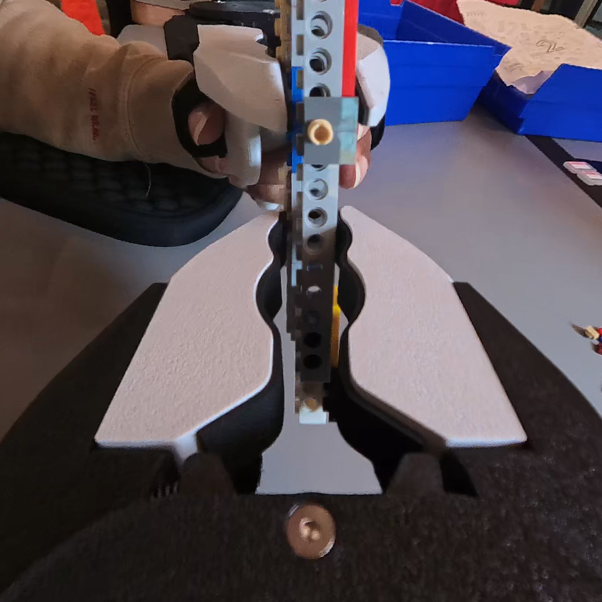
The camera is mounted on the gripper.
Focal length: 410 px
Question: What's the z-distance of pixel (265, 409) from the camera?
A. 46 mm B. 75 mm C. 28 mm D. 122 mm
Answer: B. 75 mm

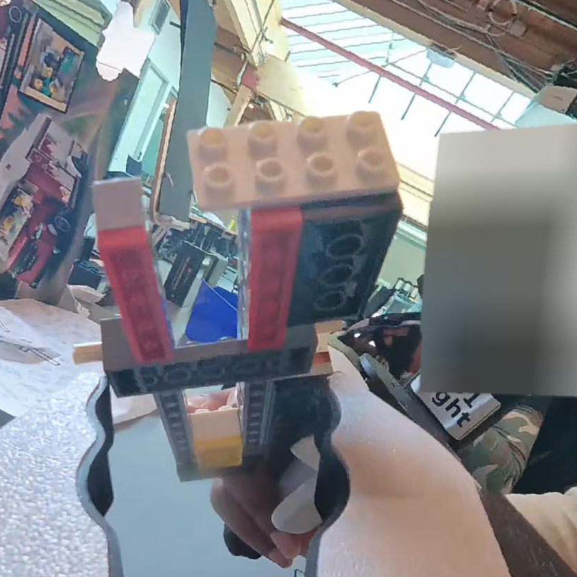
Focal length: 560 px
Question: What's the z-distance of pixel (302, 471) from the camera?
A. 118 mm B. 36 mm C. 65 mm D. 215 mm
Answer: D. 215 mm

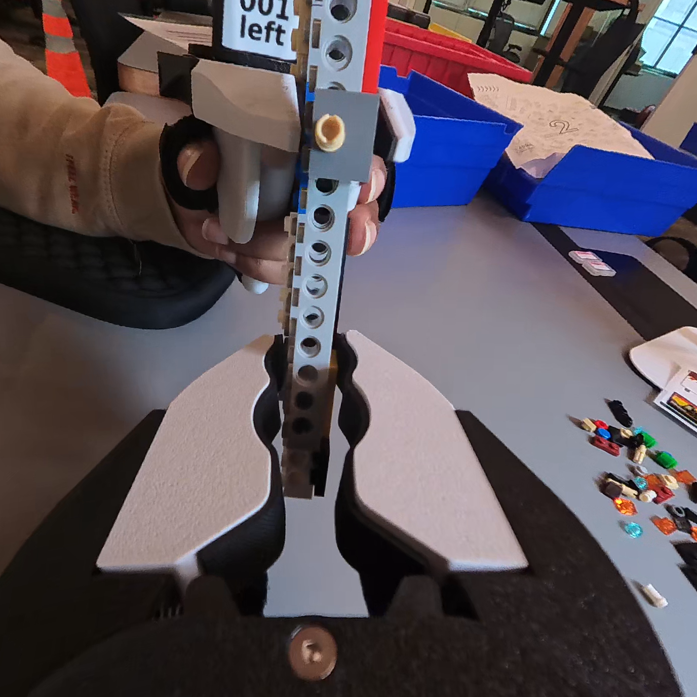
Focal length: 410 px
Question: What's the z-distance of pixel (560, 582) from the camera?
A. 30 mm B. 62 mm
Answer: B. 62 mm

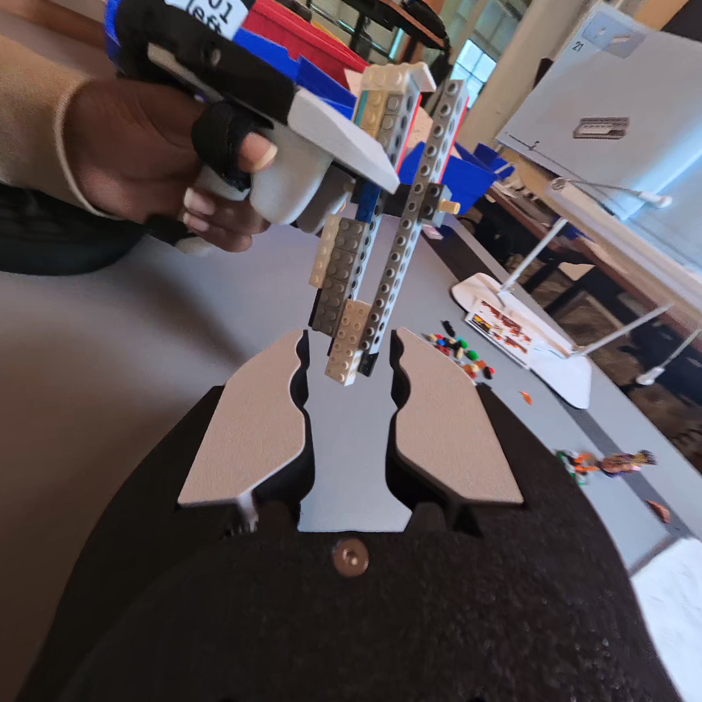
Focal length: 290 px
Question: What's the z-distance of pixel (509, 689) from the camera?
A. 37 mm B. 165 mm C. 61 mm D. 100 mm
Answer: A. 37 mm

